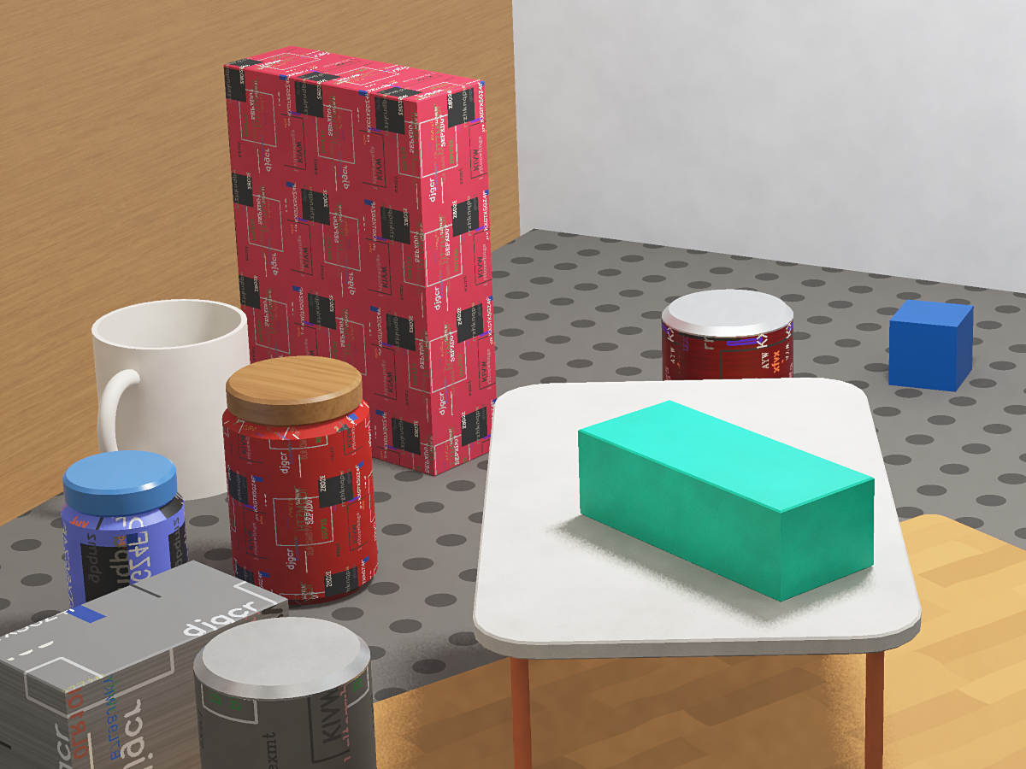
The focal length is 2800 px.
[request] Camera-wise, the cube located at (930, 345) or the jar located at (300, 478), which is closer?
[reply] The jar is nearer.
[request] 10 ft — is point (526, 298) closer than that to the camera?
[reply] Yes
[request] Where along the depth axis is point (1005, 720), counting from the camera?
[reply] The camera is 4.3 ft from point (1005, 720).
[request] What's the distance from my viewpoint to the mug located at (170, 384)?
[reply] 5.2 ft, roughly.
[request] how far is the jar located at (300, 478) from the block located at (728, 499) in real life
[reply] The distance is about 1.2 ft.
